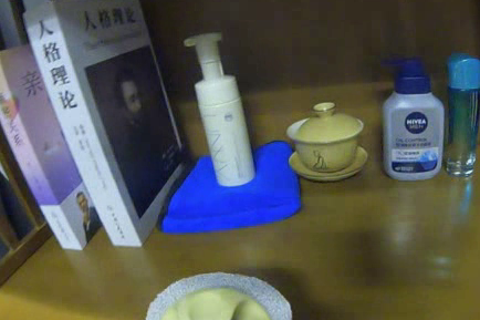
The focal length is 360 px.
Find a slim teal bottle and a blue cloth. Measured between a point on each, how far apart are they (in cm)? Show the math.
Slim teal bottle: pixel (466, 69), depth ≈ 25.7 cm
Blue cloth: pixel (210, 207), depth ≈ 34.5 cm
Difference across the image ≈ 27.7 cm
Depth difference = 34.5 - 25.7 = 8.8 cm
Distance = √(difference across the image² + depth difference²) = √(27.7² + 8.8²) = 29.1 cm
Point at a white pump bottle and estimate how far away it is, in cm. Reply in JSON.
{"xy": [216, 89], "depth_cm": 33.6}
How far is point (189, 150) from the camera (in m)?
0.47
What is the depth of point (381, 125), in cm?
40.0
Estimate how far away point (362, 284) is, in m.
0.24
